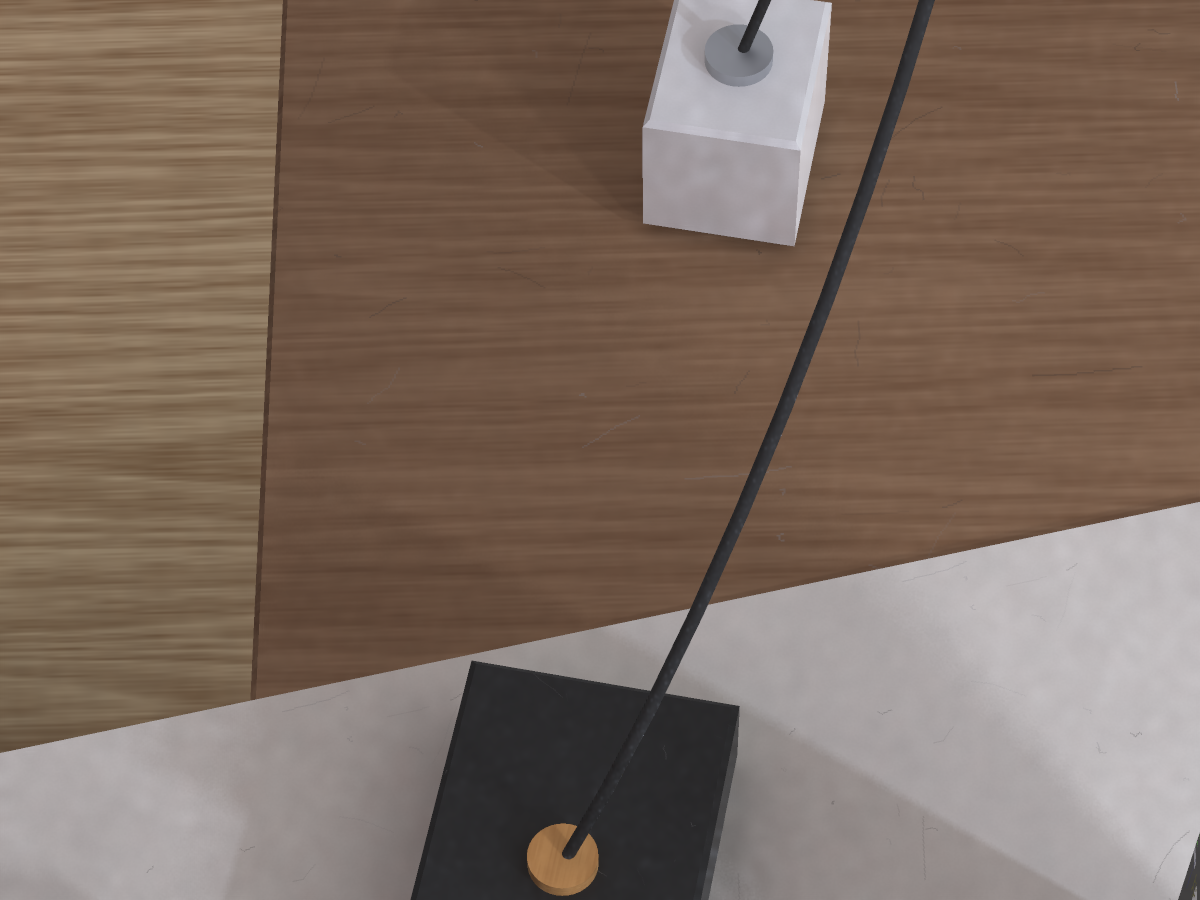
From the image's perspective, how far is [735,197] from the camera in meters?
1.082

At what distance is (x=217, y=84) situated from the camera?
2.190m

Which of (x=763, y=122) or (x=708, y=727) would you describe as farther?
(x=763, y=122)

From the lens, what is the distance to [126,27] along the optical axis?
87.39 inches

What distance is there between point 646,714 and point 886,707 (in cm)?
14.1

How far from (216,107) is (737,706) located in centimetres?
129.1

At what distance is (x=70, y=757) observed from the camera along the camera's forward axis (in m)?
0.995

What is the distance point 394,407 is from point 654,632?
0.406 feet

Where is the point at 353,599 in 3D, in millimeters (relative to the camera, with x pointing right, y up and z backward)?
(-79, -48, -1029)

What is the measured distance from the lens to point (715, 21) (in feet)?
3.553

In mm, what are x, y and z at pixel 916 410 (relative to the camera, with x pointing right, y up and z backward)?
(106, 13, -1066)

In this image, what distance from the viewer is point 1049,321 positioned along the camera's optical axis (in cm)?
108.5

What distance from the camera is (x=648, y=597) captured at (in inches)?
40.46

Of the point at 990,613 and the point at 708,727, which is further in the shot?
the point at 990,613

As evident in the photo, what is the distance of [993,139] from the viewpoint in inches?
44.44

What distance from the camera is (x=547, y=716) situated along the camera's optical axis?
961 mm

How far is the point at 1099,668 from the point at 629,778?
16.3 cm

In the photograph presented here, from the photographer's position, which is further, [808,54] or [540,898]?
[808,54]

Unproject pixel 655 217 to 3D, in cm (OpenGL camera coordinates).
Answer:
(1.9, 8.0, -110.0)

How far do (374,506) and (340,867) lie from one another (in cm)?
13.2

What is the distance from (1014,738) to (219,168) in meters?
1.249
